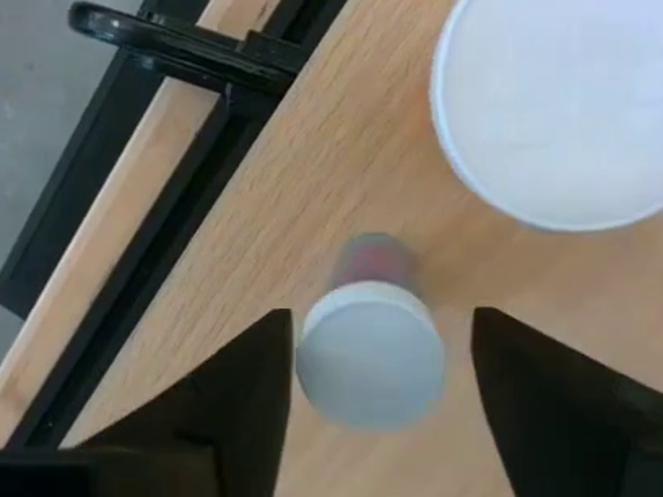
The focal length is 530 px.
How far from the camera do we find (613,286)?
149 millimetres

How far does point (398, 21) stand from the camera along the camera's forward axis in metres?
0.138

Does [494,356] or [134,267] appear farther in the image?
[134,267]

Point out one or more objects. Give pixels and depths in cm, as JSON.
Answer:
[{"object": "larger white-capped bottle", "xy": [592, 90], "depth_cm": 7.6}]

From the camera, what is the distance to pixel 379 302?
90 millimetres

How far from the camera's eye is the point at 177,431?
62 millimetres

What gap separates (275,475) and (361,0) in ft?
0.377

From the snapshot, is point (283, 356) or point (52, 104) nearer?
point (283, 356)

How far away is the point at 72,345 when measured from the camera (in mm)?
206

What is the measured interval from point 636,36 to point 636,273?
0.093m

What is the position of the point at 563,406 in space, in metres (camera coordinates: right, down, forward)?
(0.031, 0.021, 0.070)

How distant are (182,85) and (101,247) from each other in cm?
6.9

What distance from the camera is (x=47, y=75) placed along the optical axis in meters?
1.026

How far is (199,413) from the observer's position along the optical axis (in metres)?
0.066

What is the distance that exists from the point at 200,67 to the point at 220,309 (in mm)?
74

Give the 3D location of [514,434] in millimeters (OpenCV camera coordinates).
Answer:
(30, 30, 86)

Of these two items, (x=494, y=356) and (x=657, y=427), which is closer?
(x=657, y=427)

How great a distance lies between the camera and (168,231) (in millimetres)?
186
